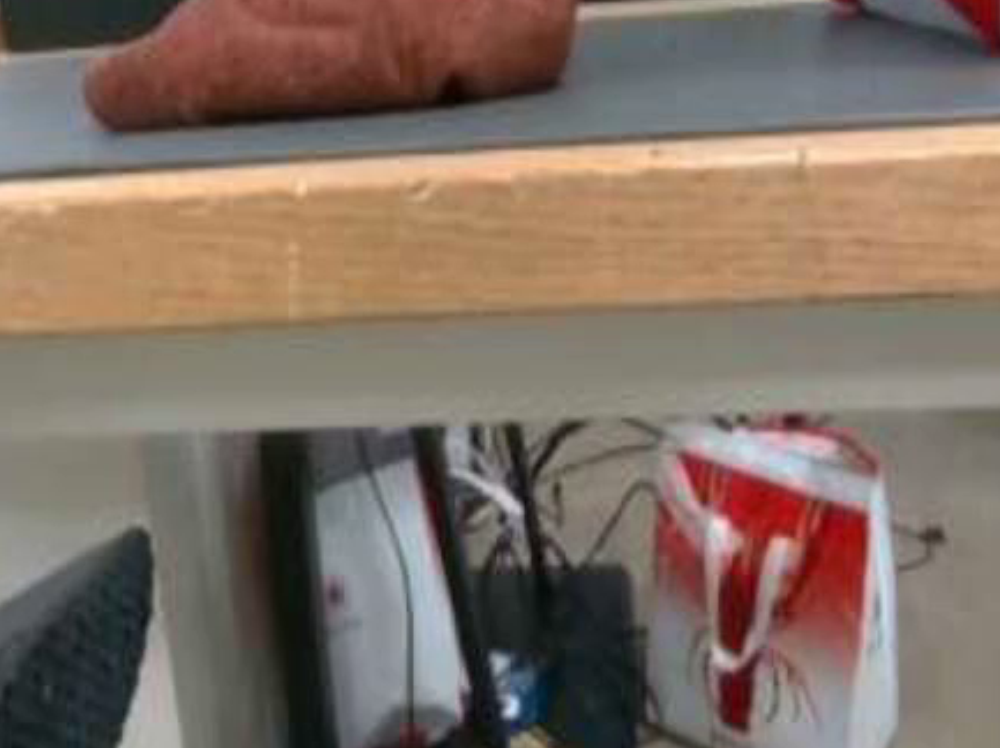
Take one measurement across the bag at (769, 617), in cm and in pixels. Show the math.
Actual span ≈ 31.1 cm
Edges: (650, 615), (895, 621)
Span in the image = √((895 - 650)² + (621 - 615)²) = 245 px
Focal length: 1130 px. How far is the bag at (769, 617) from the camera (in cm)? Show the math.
Depth = focal length · actual span / span in the image = 1130 · 31.1 / 245 = 143.4 cm
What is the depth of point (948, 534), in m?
1.883
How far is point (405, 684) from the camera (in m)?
1.303
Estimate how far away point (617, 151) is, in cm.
23.4
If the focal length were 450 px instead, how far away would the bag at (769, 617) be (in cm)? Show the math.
Depth = focal length · actual span / span in the image = 450 · 31.1 / 245 = 57.1 cm
